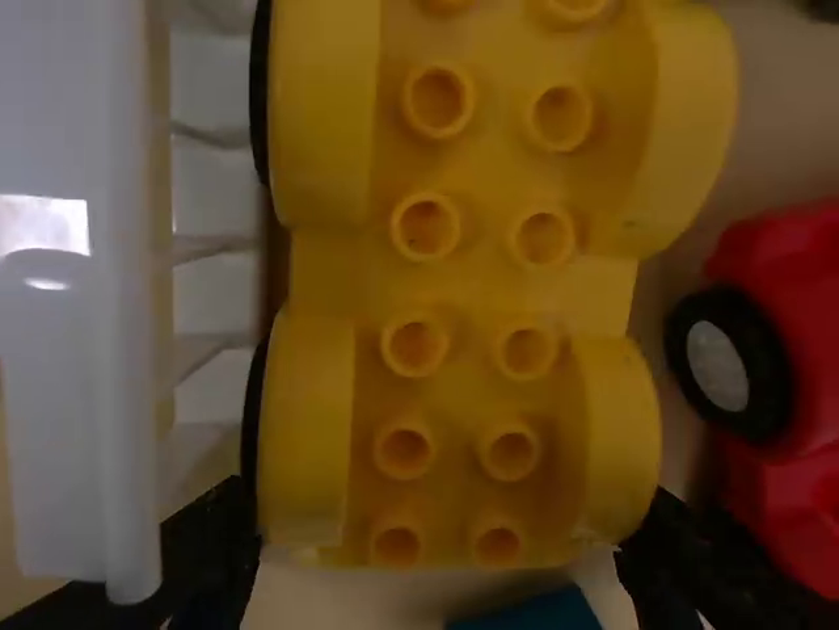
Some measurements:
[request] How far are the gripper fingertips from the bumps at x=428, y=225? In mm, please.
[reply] About 54 millimetres.
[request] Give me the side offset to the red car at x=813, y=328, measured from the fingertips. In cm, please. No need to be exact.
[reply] Right 6 centimetres.
